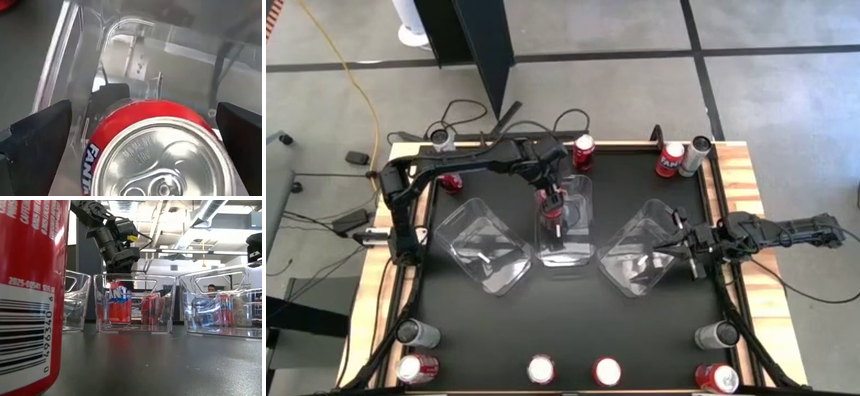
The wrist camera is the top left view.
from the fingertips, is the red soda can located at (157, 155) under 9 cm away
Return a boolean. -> true
